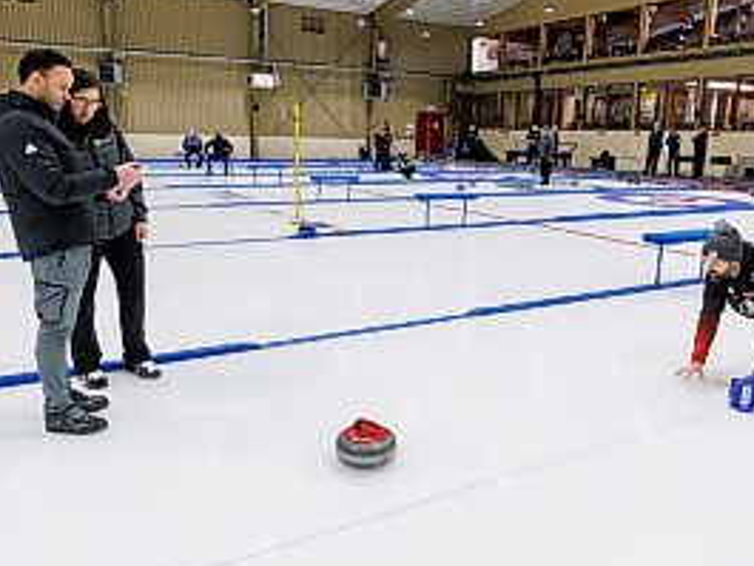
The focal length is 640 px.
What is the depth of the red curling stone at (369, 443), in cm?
226.0
